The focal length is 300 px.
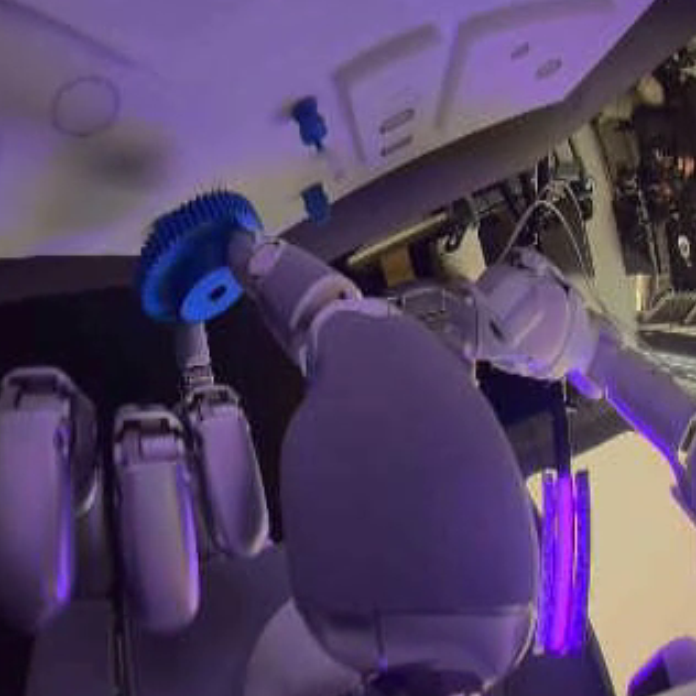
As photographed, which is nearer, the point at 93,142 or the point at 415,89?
the point at 93,142

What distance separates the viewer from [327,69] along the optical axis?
0.119 meters

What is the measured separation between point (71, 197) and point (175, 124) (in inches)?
2.21

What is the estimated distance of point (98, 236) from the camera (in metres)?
0.128

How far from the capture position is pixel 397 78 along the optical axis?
0.437 feet

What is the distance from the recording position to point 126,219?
0.134 m

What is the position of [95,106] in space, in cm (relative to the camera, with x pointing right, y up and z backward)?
(-8.0, 7.1, -6.5)

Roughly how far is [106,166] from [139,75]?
4.4cm

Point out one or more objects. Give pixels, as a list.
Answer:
- gear (201, 256)

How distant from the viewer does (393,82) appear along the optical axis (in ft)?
0.446

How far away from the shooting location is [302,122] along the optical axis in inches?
5.45

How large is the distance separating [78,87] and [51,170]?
0.123 feet

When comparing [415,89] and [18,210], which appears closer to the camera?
[18,210]

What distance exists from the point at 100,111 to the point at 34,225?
0.065m

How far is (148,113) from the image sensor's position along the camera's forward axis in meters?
0.085

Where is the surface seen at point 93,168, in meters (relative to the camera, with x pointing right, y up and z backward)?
(-0.103, 0.066, -0.087)

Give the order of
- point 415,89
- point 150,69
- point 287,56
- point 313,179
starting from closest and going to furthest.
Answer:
point 150,69 < point 287,56 < point 415,89 < point 313,179

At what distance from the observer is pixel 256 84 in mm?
107
